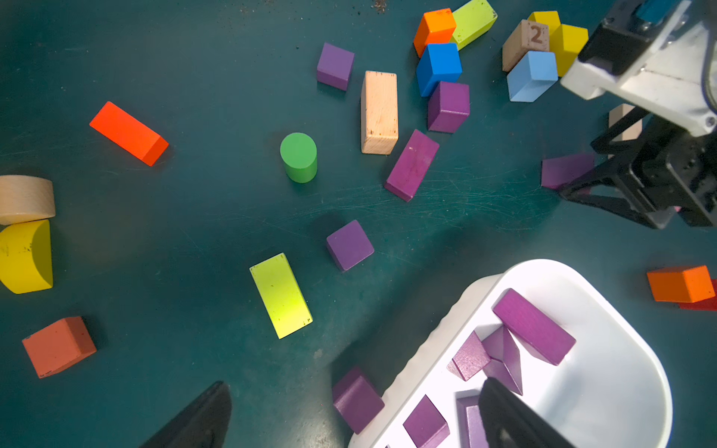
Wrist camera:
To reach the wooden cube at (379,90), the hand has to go right.
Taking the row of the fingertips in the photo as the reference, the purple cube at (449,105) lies above it.
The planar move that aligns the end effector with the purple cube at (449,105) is 8.7 centimetres right and 8.9 centimetres up.
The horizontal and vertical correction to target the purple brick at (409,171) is 5.1 centimetres right and 3.8 centimetres up.
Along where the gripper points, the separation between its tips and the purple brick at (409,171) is 17.1 centimetres.
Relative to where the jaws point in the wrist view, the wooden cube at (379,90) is 10.0 centimetres up.
